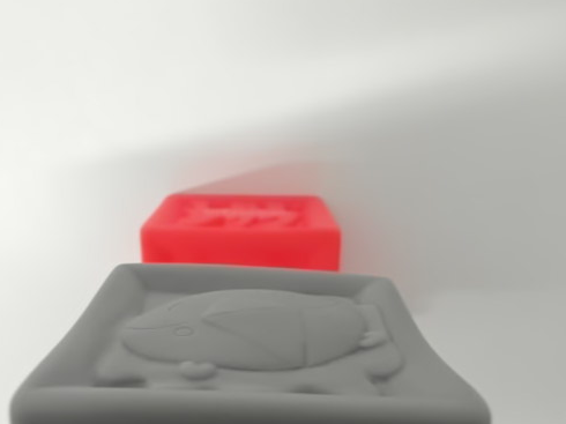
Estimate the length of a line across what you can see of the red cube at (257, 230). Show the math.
Physical size: about 5.2 cm
Endpoints: (144, 225), (340, 234)
Apparent size = sqrt((340 - 144)^2 + (234 - 225)^2) = 196 px
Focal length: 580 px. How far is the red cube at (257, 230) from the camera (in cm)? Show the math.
Distance = focal length * physical size / apparent size = 580 * 5.2 / 196 = 15.4 cm
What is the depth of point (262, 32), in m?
0.188
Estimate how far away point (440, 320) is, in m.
0.215
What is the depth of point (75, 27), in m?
0.187
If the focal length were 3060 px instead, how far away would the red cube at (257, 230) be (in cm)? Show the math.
Distance = focal length * physical size / apparent size = 3060 * 5.2 / 196 = 81.2 cm
